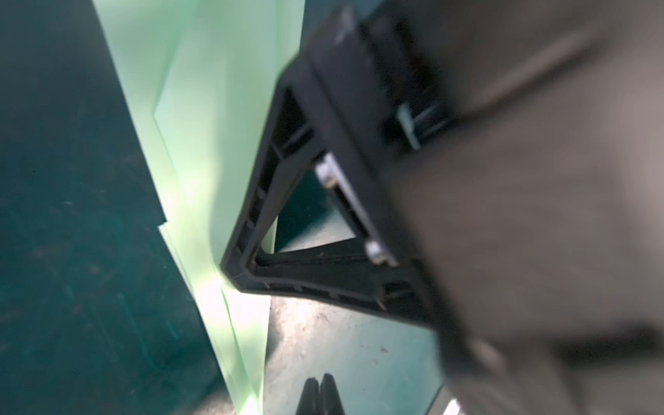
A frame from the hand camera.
[request] If I'm looking through this camera, how far away is the dark green table mat near (51, 263)?
(A) 8.0cm
(B) 13.8cm
[reply] A
[request] how far away is the paper plane near (208, 175) from the dark green table mat near (51, 263)
(A) 3.3cm
(B) 5.7cm
[reply] B
[request] Find the distance between the paper plane near (208, 175) and the camera.
(A) 34.3cm
(B) 15.5cm
(C) 10.4cm
(D) 23.0cm
[reply] C
[request] 20cm: is pixel (225, 61) farther than that from the camera?
(A) No
(B) Yes
[reply] A
